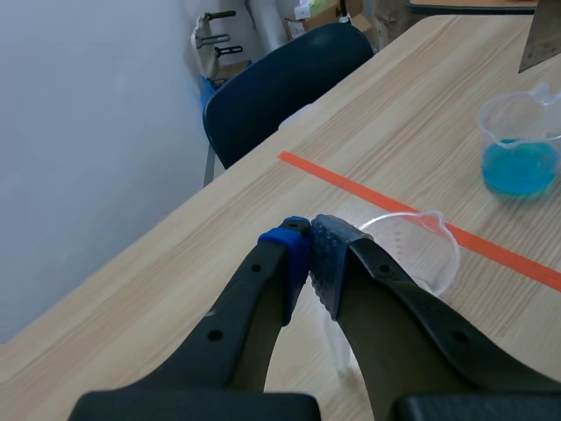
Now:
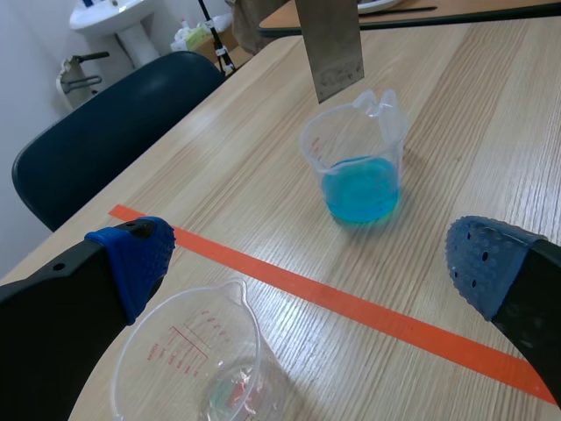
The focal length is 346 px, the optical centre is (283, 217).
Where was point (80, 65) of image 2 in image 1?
[209, 22]
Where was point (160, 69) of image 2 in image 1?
[320, 38]
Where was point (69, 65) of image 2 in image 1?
[202, 22]
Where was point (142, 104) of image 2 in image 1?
[301, 68]
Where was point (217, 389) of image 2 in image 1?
hidden
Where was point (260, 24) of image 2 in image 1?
[411, 1]
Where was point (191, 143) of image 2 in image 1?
[347, 108]
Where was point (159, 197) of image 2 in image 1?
[322, 150]
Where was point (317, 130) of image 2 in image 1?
[491, 111]
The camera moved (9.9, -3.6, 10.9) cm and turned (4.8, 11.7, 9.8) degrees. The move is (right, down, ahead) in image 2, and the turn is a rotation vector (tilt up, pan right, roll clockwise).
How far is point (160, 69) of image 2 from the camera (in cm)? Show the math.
In image 1: (320, 38)
Lens distortion: small
Without the rotation = (320, 38) rotated by (-4.8, -11.7, -9.8) degrees = (222, 74)
Disparity in x = 222 − 160 = 62 px
Pixels from centre = 222 − 283 = -61 px
Depth = (focal length × move right − pixels from centre × move ahead) ÷ disparity = (346 × 9.9 − (-61) × 10.9) ÷ 62 = (3425.4 − (-664.9)) ÷ 62 = 4090.3 ÷ 62 = 66.0 cm
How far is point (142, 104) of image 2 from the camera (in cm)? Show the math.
In image 1: (301, 68)
Lens distortion: small
Without the rotation = (301, 68) rotated by (-4.8, -11.7, -9.8) degrees = (208, 104)
Disparity in x = 208 − 142 = 66 px
Pixels from centre = 208 − 283 = -75 px
Depth = (focal length × move right − pixels from centre × move ahead) ÷ disparity = (346 × 9.9 − (-75) × 10.9) ÷ 66 = (3425.4 − (-817.5)) ÷ 66 = 4242.9 ÷ 66 = 64.3 cm
